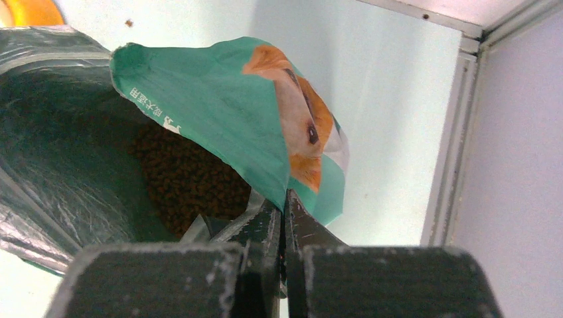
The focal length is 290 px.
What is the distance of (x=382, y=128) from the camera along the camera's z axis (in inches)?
18.82

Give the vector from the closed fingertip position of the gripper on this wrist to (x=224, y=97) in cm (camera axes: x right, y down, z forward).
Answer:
(-2.7, -4.7, -1.5)

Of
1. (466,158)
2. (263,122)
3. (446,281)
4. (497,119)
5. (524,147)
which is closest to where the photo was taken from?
(446,281)

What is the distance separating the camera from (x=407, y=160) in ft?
1.563

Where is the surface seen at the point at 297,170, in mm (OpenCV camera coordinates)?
(6, 5, 139)

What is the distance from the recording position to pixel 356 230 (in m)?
0.460

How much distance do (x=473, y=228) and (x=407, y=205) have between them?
0.386ft

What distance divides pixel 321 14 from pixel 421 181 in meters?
0.331

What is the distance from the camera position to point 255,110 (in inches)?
5.30

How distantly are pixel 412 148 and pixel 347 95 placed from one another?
0.141 meters

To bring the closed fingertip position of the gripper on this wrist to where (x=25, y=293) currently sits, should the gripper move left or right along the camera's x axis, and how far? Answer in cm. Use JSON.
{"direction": "left", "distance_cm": 37.9}

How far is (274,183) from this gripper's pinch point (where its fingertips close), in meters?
0.030

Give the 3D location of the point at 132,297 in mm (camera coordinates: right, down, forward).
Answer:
(-17, 15, 31)

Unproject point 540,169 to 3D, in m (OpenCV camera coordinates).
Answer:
(0.345, 0.013, 0.379)

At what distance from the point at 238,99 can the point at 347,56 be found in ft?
1.317

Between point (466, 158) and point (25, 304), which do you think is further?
point (466, 158)

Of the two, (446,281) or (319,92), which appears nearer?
(446,281)

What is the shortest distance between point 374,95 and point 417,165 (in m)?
0.138

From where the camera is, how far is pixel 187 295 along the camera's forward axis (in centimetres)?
3.1

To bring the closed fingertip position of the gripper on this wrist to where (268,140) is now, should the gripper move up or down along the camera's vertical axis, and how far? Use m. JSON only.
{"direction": "up", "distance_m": 0.027}

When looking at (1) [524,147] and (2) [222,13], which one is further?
(2) [222,13]

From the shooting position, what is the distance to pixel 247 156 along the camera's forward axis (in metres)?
0.123

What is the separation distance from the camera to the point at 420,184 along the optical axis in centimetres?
47.4

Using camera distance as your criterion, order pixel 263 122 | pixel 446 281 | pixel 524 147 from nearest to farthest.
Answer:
pixel 446 281
pixel 263 122
pixel 524 147

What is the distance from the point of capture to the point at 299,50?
0.480m

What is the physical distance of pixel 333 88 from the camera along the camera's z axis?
0.478 m

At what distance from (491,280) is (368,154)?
0.828 feet
